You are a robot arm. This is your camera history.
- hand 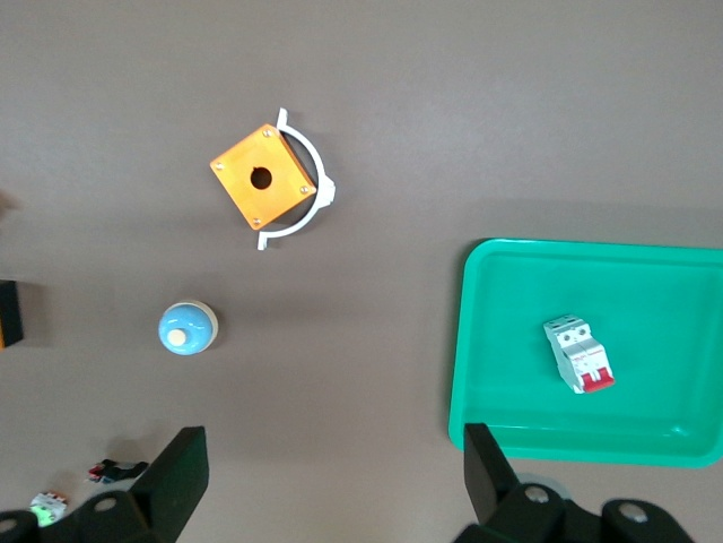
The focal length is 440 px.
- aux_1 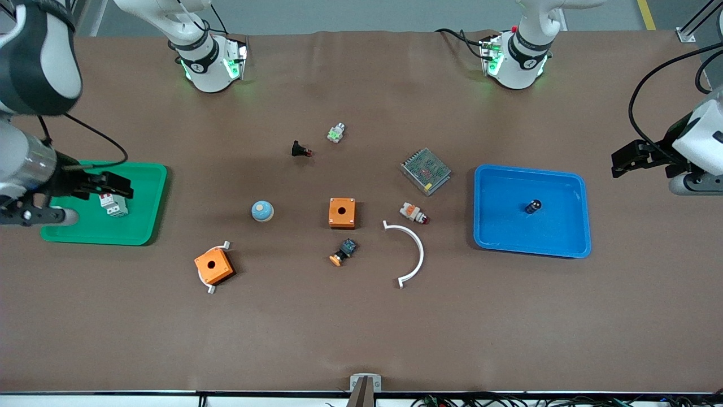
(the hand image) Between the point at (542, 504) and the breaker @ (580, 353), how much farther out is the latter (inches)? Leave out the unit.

14.0

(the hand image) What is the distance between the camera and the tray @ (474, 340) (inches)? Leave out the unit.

20.6

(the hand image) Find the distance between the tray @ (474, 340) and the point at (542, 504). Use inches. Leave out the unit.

17.1

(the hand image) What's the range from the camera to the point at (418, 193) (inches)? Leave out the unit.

19.2

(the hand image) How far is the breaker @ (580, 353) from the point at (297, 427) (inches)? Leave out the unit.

13.6

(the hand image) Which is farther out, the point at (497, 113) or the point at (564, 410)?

point at (564, 410)

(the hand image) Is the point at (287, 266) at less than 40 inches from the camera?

Yes

